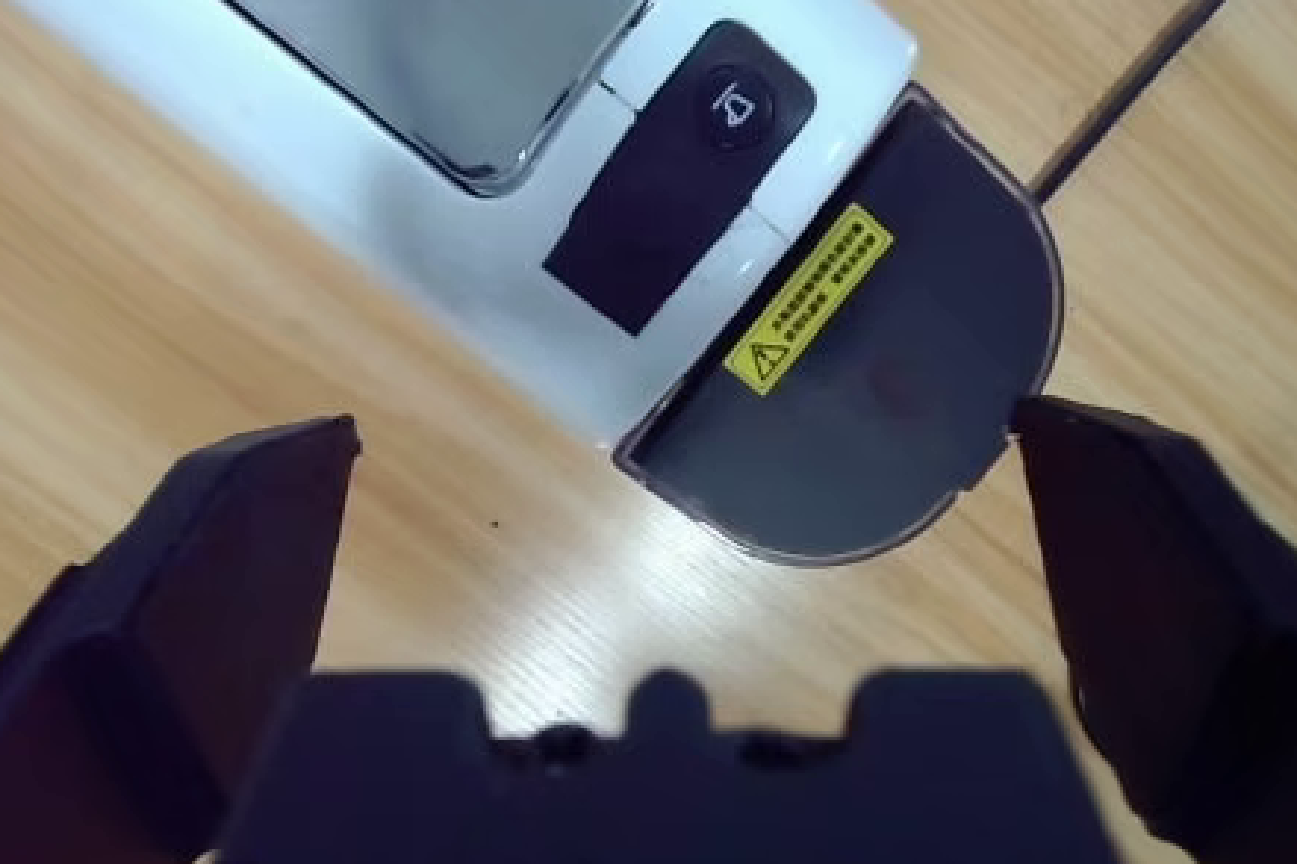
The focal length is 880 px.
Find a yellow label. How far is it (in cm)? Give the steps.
Pixel: (809, 299)
Edges: (741, 383), (874, 221)
Apparent size = √((874 − 741)² + (383 − 221)²) = 210 px
Actual size ≈ 4.6 cm
Depth = focal length × actual size ÷ apparent size = 880 × 4.6 ÷ 210 = 19.3 cm
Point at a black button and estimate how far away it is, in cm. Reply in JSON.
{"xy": [738, 101], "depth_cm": 13.6}
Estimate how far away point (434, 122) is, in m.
0.14
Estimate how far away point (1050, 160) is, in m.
0.35
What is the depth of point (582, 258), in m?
0.14
